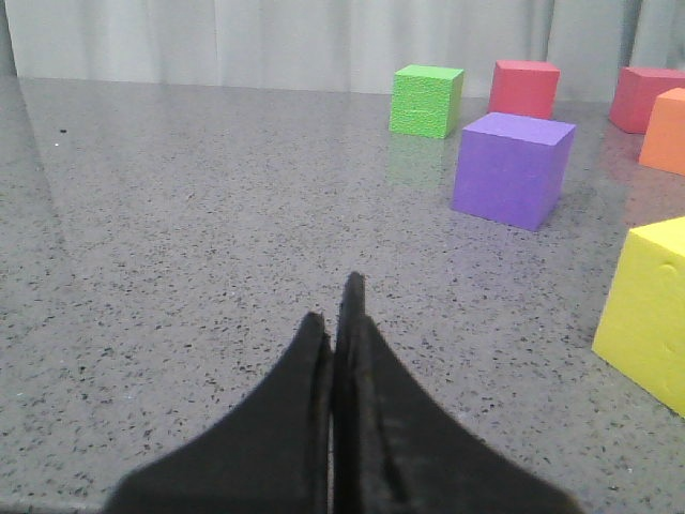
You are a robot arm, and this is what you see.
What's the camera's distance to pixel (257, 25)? Roughly 0.698 m.
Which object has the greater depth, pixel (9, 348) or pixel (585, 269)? My answer is pixel (585, 269).
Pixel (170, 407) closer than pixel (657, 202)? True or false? true
